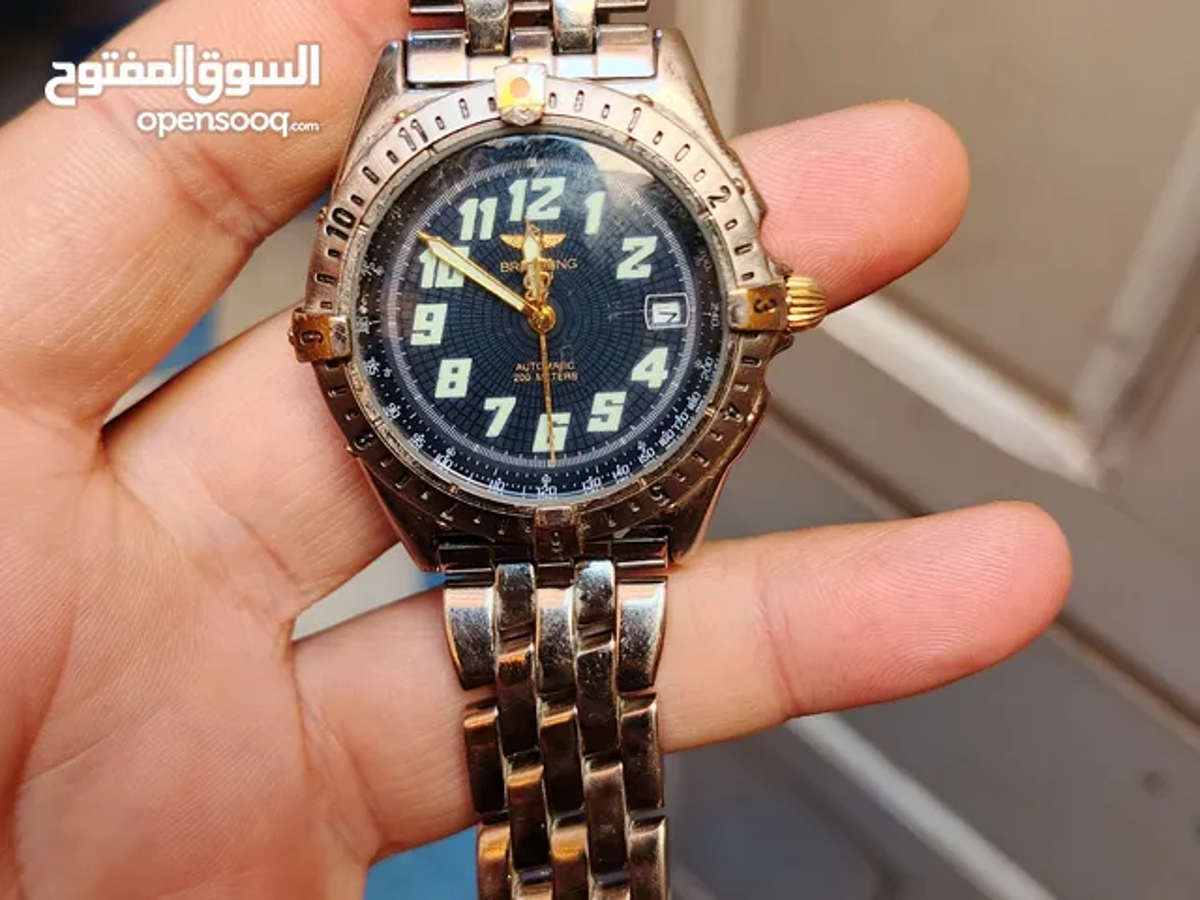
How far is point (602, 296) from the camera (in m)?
0.105
